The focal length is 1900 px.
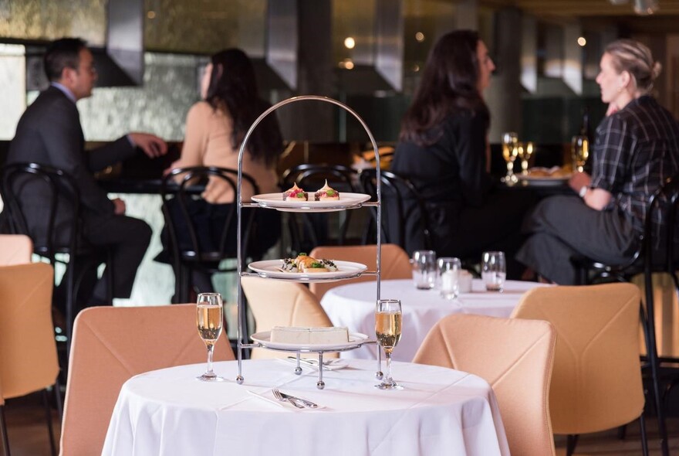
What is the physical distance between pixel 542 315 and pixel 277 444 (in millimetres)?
1851

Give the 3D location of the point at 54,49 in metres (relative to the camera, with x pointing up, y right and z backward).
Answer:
(0.84, -1.34, -8.94)

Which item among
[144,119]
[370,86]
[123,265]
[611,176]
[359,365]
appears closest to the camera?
[359,365]

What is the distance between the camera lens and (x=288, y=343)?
12.1 feet

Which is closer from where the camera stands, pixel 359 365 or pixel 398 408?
pixel 398 408

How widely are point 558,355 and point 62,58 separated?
4.30m

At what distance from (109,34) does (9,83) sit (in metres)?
1.84

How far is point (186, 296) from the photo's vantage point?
850cm

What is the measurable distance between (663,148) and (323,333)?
3967mm

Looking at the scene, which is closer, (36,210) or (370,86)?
(36,210)

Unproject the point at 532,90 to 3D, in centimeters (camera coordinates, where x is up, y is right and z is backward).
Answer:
(161, 226, -2225)

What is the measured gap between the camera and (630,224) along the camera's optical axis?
7.49 metres

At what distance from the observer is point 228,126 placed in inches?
337

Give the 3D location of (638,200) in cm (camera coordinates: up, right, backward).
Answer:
(11, 118, -749)

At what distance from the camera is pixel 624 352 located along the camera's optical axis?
5341mm

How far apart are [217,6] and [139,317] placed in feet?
31.1

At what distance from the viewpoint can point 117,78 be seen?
39.9ft

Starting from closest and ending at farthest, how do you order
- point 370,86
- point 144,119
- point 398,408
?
point 398,408, point 144,119, point 370,86

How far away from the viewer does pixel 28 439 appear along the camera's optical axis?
7.18 m

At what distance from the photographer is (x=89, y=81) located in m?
8.99

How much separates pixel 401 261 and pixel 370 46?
402 inches

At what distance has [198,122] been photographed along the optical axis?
8.60m

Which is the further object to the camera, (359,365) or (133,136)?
(133,136)
